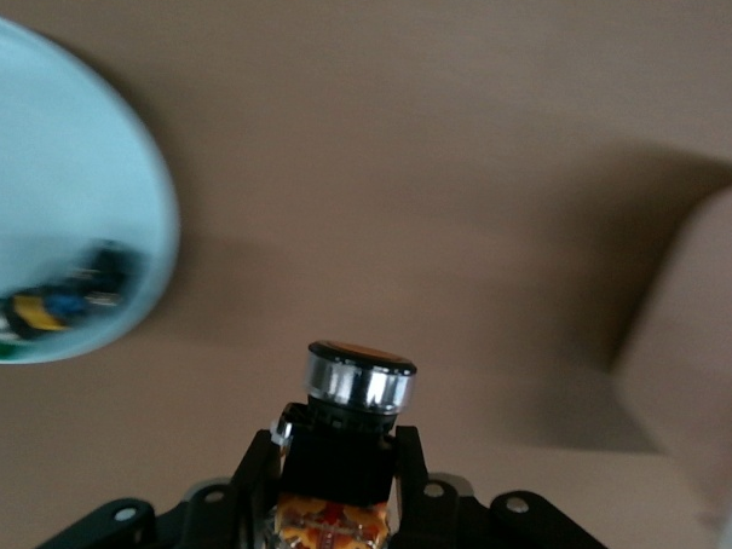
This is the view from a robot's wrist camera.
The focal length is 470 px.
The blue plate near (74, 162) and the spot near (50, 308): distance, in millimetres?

80 millimeters

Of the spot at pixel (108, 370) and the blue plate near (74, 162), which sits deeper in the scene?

the spot at pixel (108, 370)

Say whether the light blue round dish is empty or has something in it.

The light blue dish has some small items in it.

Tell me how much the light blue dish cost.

I can't tell what the dish cost from a photo.

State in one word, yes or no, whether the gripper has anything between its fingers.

Yes

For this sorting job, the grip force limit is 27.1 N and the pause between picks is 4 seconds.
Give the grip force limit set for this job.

27.1 N

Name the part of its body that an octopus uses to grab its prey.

An octopus grabs its prey with its sucker-covered arms.

